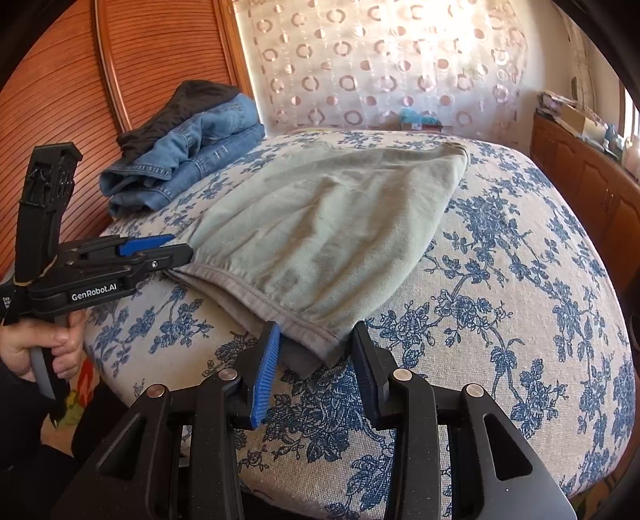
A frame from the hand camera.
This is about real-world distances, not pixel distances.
The distance of the spot at (403, 124) from the spot at (407, 181) is about 1795 millimetres.
Comparing the spot at (197, 235) and the spot at (127, 398), the more distant object is the spot at (197, 235).
The vector from the spot at (197, 235) to the spot at (127, 398) has a length of 149 millimetres.
The distance separating the spot at (121, 285) and the spot at (473, 375) is roughly 207 millimetres.
From the viewpoint of this photo, the spot at (407, 181) is 187 millimetres away.
As for the spot at (473, 375) and the spot at (121, 285), the farther away is the spot at (121, 285).
The spot at (403, 124) appears at a camera distance of 1557 millimetres.
